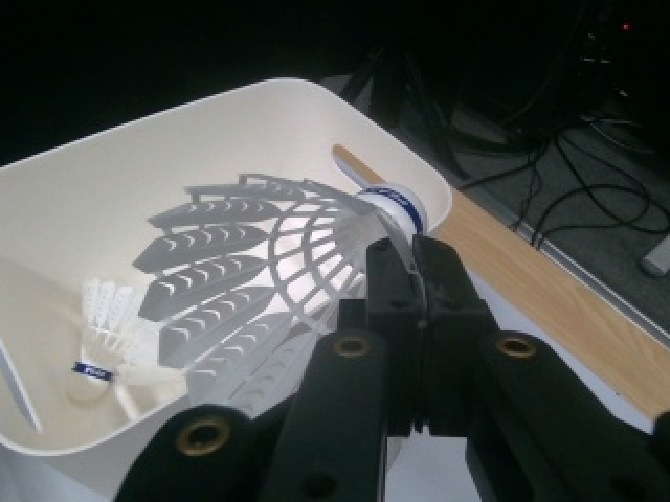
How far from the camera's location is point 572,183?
152.5 cm

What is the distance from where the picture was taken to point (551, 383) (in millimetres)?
63

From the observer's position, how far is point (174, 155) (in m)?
0.332

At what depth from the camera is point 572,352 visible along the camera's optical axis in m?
0.401

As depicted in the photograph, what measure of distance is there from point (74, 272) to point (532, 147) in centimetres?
163.1

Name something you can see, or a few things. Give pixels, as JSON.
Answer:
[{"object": "white plastic shuttlecock", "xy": [252, 272]}]

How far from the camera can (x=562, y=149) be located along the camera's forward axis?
1643 millimetres

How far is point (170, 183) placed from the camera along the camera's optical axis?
0.344 meters

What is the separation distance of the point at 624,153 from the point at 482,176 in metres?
0.623

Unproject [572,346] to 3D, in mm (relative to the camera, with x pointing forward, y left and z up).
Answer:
(405, -219, -88)

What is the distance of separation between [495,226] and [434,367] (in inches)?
17.76

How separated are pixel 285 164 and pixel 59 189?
0.173m

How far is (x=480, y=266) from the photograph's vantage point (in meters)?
0.460

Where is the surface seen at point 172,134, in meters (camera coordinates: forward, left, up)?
(0.320, 0.112, 0.080)

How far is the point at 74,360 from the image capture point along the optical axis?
329 mm

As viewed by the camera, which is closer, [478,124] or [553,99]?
[553,99]

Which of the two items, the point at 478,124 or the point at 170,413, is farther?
the point at 478,124

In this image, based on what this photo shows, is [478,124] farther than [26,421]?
Yes
